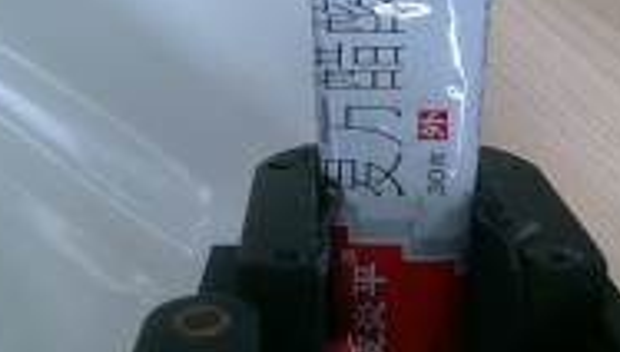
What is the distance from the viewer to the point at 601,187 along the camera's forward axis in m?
0.26

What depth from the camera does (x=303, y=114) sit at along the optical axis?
266 millimetres

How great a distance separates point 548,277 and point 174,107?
0.693ft

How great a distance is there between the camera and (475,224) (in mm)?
90

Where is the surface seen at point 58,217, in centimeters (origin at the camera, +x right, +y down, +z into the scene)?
(-9.5, 1.6, 27.7)

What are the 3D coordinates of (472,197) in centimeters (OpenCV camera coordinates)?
(2.1, 0.3, 9.1)

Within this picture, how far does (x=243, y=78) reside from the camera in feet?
0.87

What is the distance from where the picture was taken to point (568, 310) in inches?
2.99

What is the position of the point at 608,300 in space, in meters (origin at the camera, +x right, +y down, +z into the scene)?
(0.031, 0.013, 0.075)

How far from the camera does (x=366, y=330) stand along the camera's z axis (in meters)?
0.10

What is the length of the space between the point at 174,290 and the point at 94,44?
9.7 cm

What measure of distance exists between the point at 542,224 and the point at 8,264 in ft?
0.81

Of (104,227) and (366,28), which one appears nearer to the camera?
(366,28)

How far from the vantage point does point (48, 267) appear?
28.0 cm

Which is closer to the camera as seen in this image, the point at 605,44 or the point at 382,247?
the point at 382,247

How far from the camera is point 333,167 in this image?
9.0cm

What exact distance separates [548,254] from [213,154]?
0.20m

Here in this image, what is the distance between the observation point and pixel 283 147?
0.27 metres

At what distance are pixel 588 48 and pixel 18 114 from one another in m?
0.21
